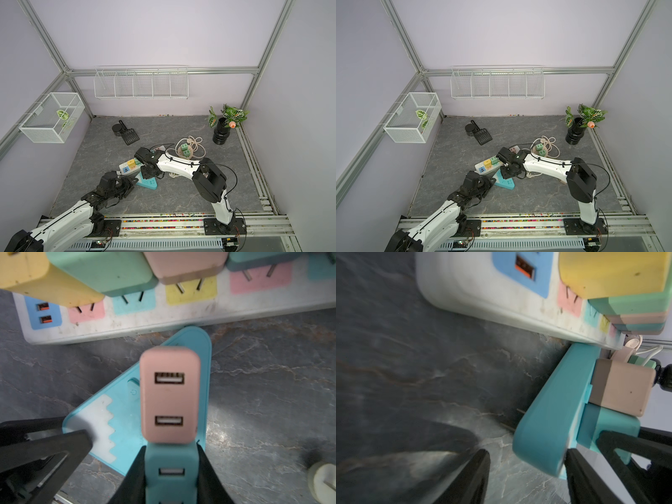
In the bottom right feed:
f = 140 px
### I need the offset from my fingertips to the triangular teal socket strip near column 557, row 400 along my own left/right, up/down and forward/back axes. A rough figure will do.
23 mm to the right, 29 mm up and 20 mm forward, gripper frame.

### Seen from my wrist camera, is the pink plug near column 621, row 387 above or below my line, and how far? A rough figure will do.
A correction of 26 mm up.

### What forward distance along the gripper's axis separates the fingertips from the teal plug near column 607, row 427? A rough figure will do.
Around 29 mm forward.

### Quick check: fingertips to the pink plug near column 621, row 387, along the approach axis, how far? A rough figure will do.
41 mm in the pointing direction.

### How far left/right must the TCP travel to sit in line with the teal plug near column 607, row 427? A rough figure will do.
72 mm to the right, more or less.

